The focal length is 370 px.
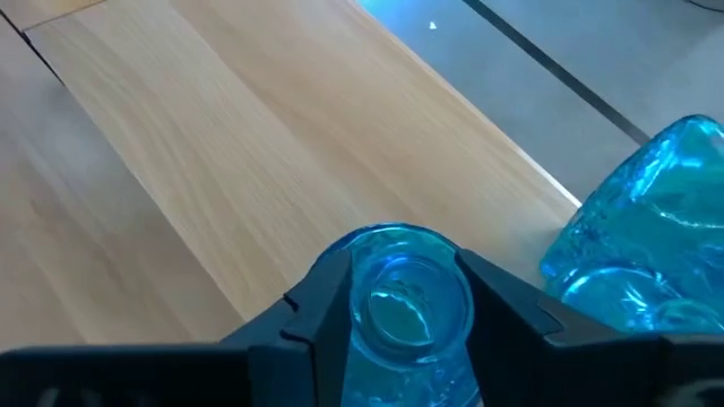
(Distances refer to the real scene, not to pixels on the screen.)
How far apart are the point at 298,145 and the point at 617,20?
2.177m

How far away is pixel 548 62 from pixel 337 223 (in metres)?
1.722

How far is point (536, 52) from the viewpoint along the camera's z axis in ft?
5.316

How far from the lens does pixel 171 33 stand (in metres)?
0.249

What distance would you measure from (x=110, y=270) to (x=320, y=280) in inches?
8.12

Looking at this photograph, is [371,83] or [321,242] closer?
[321,242]

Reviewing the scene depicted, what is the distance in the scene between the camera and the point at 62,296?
8.46 inches

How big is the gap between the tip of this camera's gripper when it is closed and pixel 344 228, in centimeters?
10.5

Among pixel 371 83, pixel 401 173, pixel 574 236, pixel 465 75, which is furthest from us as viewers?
pixel 465 75

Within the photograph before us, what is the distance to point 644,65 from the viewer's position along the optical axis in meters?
1.676

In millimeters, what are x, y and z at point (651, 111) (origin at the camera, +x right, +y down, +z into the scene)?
(1202, -396, 1555)

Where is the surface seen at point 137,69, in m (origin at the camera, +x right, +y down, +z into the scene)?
(-0.149, -0.086, 0.234)

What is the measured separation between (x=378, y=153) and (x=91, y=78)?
185mm

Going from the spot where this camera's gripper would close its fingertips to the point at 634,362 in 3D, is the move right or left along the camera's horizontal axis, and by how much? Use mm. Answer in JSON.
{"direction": "right", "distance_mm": 19}

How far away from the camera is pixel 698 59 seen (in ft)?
5.736

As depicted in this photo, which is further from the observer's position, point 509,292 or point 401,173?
point 401,173

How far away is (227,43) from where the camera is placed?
0.253 m

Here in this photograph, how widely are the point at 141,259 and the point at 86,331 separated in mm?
48

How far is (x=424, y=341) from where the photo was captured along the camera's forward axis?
96 mm

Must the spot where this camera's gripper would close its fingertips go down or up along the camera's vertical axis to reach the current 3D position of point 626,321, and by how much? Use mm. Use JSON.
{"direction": "down", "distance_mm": 21}

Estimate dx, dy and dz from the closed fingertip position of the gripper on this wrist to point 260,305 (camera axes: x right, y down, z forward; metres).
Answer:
(-0.066, 0.034, 0.079)

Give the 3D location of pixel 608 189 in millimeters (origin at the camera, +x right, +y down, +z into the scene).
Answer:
(108, -7, 166)

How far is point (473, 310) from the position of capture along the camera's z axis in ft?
0.288

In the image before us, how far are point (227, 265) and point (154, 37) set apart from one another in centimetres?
16.9

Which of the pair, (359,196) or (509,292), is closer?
(509,292)

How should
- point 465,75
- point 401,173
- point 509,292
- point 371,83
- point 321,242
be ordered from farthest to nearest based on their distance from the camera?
point 465,75 > point 371,83 > point 401,173 > point 321,242 > point 509,292

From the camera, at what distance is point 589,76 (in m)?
1.590
